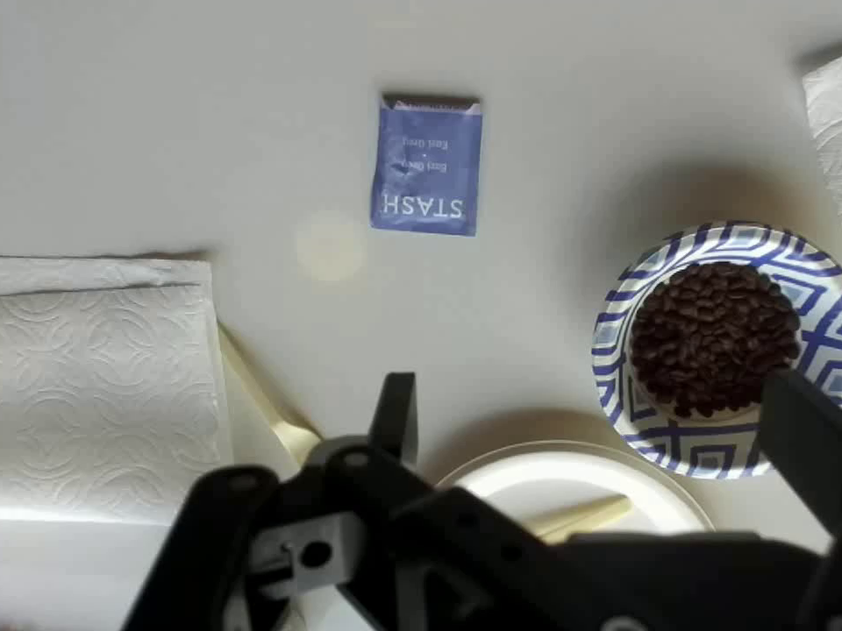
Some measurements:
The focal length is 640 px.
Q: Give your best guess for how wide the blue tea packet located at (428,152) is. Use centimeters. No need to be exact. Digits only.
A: 6
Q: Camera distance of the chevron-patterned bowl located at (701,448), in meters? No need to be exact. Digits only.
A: 0.39
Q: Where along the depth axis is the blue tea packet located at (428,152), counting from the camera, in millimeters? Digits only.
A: 384
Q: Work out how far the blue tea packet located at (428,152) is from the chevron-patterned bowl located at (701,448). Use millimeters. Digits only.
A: 244
